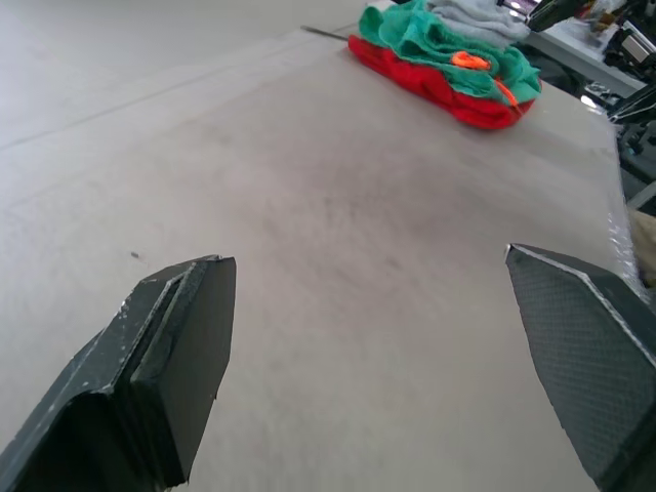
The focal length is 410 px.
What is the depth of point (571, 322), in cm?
7.3
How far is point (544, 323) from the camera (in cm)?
8.3
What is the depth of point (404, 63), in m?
0.39
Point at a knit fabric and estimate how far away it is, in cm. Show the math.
Pixel: (490, 115)
Edge pixels: (361, 61), (518, 119)
Size in pixels = sqrt((518 - 361)**2 + (119 - 61)**2) = 167 px
Real size ~ 16.7 cm
Distance = focal length * real size / size in pixels = 410 * 16.7 / 167 = 41.0 cm
